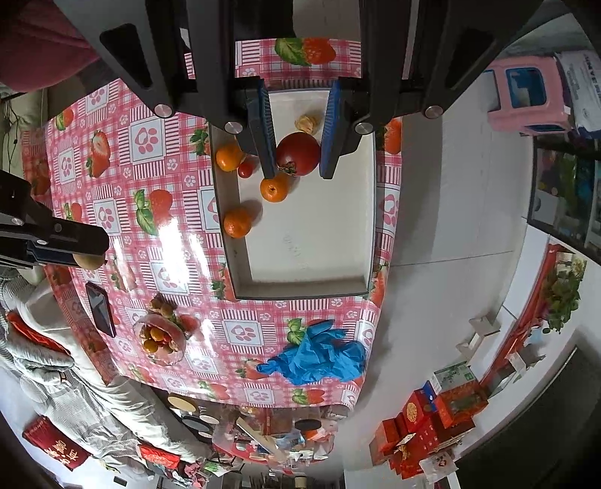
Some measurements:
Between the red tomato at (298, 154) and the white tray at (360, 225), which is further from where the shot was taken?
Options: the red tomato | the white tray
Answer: the white tray
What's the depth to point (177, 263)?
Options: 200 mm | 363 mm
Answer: 363 mm
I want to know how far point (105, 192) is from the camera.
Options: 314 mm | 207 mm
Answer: 314 mm
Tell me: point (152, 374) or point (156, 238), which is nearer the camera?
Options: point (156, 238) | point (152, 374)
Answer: point (156, 238)
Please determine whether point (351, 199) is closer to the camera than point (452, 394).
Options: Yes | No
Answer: Yes
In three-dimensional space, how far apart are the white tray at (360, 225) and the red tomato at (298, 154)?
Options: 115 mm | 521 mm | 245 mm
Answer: 245 mm
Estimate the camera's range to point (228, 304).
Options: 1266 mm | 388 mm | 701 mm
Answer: 388 mm
